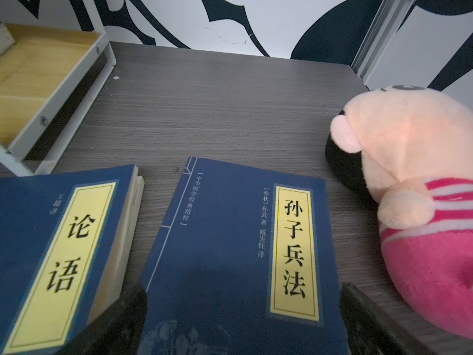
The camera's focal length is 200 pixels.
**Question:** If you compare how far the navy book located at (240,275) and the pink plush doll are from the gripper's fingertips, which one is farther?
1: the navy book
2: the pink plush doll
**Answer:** 2

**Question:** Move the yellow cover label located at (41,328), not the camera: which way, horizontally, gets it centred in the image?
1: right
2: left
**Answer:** 1

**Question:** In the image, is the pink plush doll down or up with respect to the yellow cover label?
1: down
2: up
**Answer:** 2

